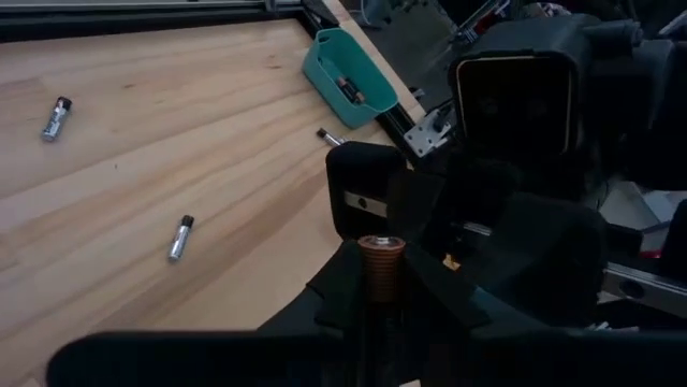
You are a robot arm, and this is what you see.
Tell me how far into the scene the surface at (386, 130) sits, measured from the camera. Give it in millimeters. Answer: 621 millimeters
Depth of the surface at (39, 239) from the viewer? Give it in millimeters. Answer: 253 millimeters
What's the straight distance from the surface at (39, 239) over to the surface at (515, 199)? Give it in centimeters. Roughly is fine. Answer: 32 centimeters
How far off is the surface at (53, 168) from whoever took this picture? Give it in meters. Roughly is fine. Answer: 0.28 meters
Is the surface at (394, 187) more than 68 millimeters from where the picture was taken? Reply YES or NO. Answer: YES
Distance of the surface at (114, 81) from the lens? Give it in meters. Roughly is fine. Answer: 0.35 meters
